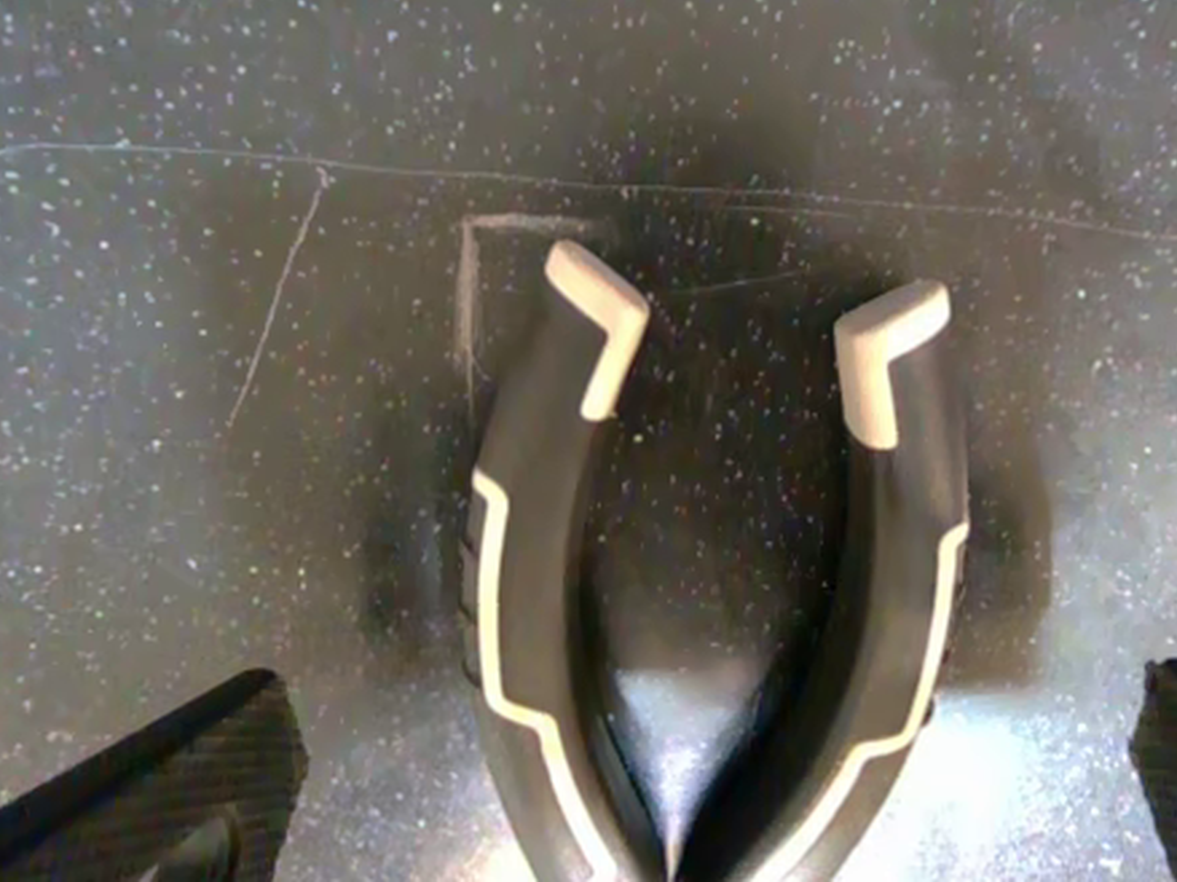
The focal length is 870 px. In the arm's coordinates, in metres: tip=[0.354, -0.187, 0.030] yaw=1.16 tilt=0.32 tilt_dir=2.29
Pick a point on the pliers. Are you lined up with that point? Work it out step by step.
Pliers: at (540, 548)
Going straight down, the gripper lands at: (689, 649)
Offset right in the picture: about -0.017 m
Offset up in the picture: about 0.020 m
Picture right, in the arm's axes = (cos(yaw), sin(yaw)) = (cos(1.16), sin(1.16)) = (0.399, 0.917)
Picture up, in the arm's axes = (-sin(yaw), cos(yaw)) = (-0.917, 0.399)
Move = offset right * picture right + offset up * picture up = -0.017 * (0.399, 0.917) + 0.020 * (-0.917, 0.399) = (-0.025, -0.008) m
Goal = tip + move = (0.354, -0.187) + (-0.025, -0.008) = (0.329, -0.195) m
Distance to move = sqrt((-0.025)^2 + (-0.008)^2) = 0.026 m
Lined up (within 0.02 m)? 0.026 >= 0.02, so no
